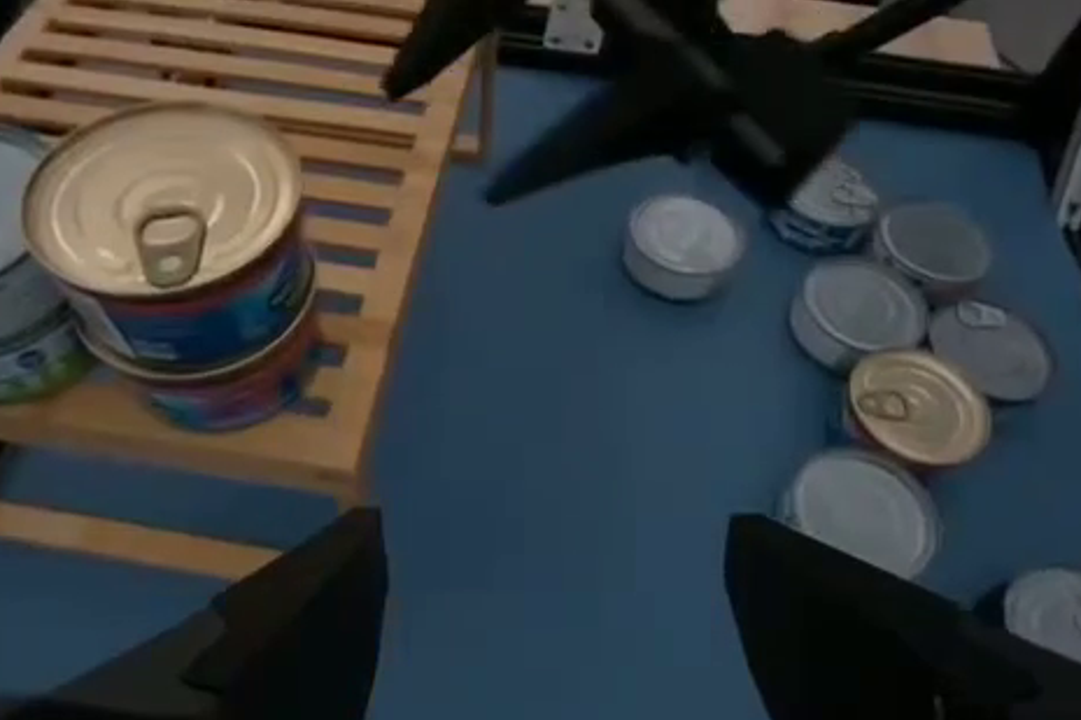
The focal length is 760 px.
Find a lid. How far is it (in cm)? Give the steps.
Position in the image: (164, 194)
Opposite edges: (26, 199), (299, 199)
Apparent size = 299 - 26 = 273 px
Actual size ≈ 8.3 cm
Depth = focal length × actual size / apparent size = 760 × 8.3 / 273 = 23.1 cm
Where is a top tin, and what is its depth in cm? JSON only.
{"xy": [919, 406], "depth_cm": 45.9}
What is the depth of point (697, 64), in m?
0.234
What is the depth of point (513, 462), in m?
0.479
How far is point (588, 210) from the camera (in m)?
0.599
